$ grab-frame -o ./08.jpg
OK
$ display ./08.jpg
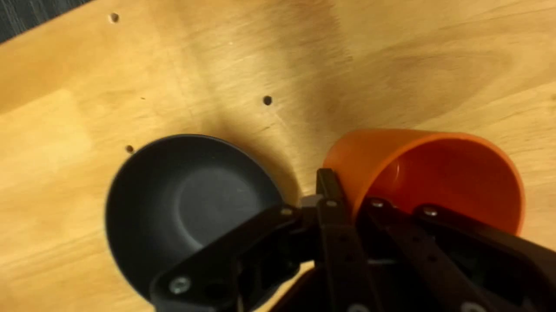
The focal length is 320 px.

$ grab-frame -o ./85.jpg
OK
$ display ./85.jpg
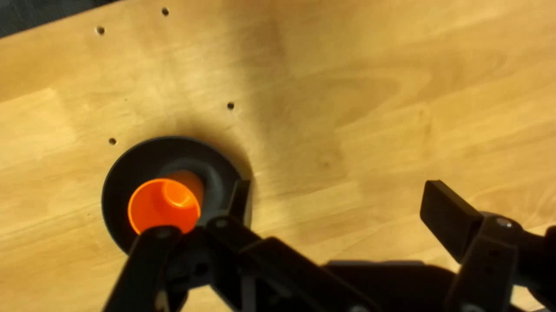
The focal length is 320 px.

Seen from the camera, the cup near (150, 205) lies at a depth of thirty-nine centimetres.
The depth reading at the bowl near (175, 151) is forty centimetres.
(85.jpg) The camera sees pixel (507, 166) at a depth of forty-five centimetres.
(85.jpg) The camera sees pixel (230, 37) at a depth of thirty-nine centimetres.
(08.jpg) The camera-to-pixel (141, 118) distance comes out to thirty-four centimetres.
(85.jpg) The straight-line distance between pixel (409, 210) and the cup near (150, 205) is thirty-five centimetres.
